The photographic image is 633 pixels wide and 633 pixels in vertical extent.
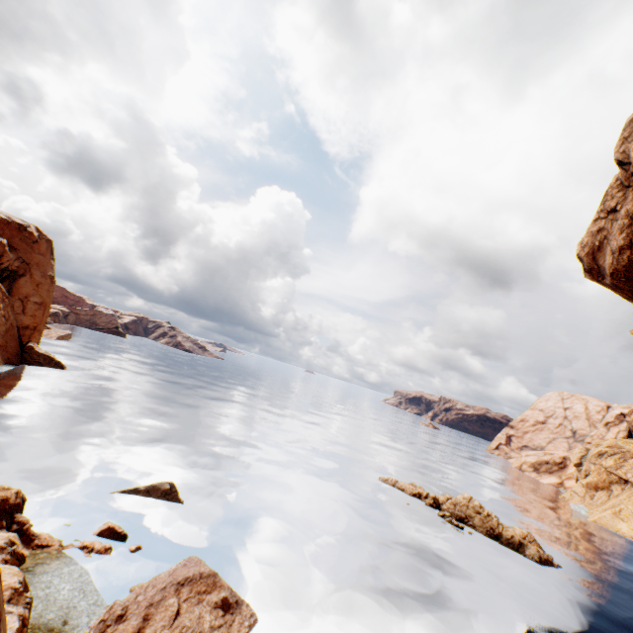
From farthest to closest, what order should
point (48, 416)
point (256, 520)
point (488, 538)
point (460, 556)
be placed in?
1. point (488, 538)
2. point (48, 416)
3. point (460, 556)
4. point (256, 520)

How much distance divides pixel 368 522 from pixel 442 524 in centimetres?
951

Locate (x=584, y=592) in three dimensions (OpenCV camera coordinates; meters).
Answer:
(21.37, 22.08, 25.28)

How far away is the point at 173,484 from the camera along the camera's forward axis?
21047mm

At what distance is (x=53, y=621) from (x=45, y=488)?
1005 cm

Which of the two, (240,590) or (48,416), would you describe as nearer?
(240,590)

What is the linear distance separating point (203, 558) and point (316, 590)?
604 cm

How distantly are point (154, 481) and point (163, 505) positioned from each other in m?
3.33

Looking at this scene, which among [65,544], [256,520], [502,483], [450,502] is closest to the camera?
[65,544]

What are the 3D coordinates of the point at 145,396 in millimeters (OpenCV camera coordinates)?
(-24106, 11250, 44719)

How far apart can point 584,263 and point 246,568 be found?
94.3 ft

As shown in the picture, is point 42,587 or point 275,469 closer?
point 42,587

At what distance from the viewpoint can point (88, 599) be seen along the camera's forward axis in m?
12.0

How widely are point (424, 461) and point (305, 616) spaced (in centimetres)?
5055

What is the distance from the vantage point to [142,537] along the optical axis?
16.4m

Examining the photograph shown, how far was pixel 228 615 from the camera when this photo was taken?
11.3m

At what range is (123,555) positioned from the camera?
48.7 ft

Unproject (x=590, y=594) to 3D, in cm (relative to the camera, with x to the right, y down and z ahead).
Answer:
(2194, 2225, 2530)

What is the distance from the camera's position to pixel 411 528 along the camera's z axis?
27.5m

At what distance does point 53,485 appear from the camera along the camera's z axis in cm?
1845

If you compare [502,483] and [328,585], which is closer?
[328,585]

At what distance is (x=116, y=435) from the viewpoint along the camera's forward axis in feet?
92.2

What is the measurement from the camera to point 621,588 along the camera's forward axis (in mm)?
28266
